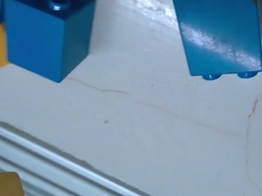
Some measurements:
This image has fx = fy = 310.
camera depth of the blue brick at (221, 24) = 0.116 meters
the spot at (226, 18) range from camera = 0.114 meters
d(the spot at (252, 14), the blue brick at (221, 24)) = 0.013 meters
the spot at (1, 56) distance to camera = 0.192 meters
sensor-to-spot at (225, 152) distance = 0.196 meters
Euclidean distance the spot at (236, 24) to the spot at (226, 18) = 0.004 meters
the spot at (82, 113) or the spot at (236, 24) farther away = the spot at (82, 113)
